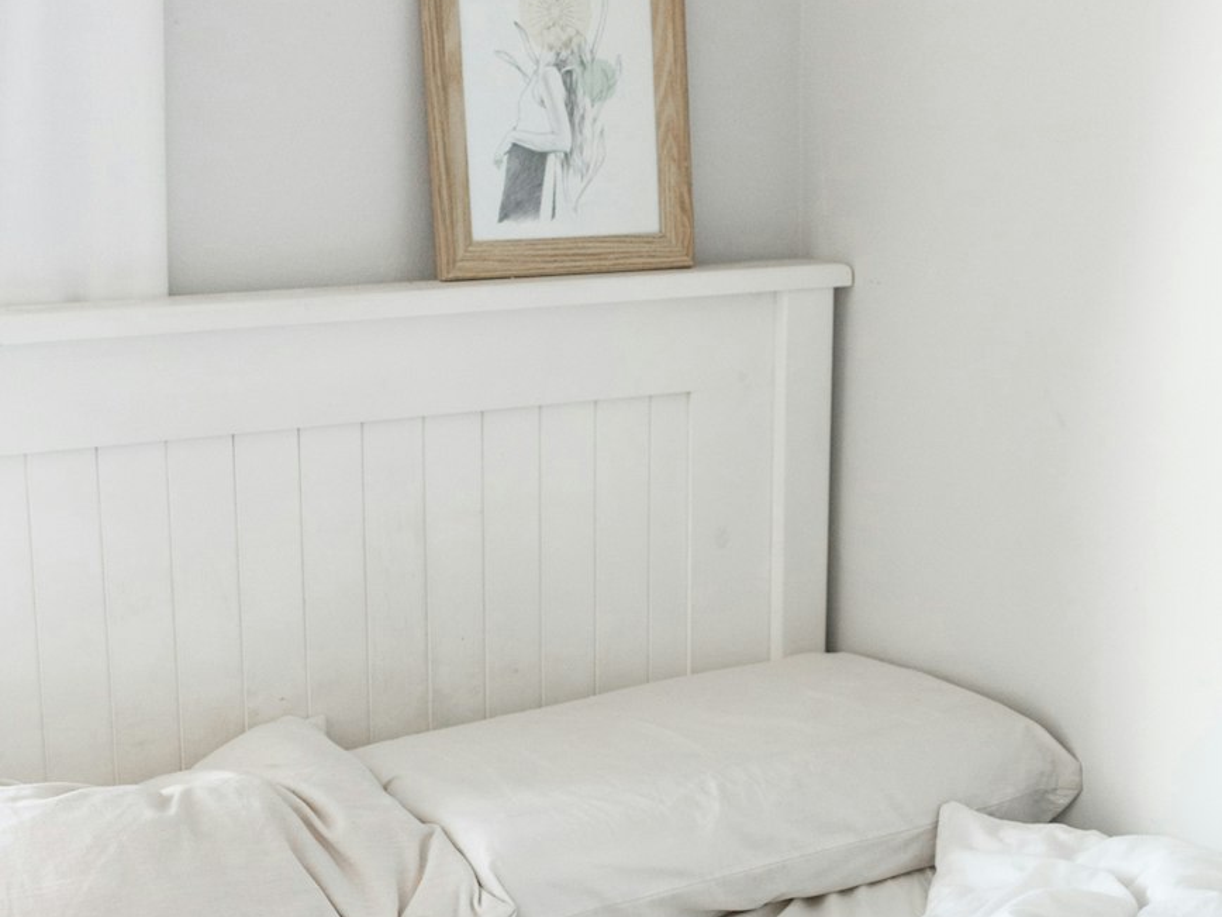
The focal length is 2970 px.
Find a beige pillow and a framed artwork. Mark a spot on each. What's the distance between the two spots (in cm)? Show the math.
Beige pillow: at (715, 790), depth ≈ 237.0 cm
Framed artwork: at (552, 76), depth ≈ 258.3 cm
Offset in the image plane ≈ 63.2 cm
Depth offset = 258.3 - 237.0 = 21.3 cm
Total distance = √(offset in the image plane² + depth offset²) = √(63.2² + 21.3²) = 66.7 cm
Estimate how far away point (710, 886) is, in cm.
232.9
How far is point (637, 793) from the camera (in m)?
2.348
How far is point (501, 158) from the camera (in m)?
2.564
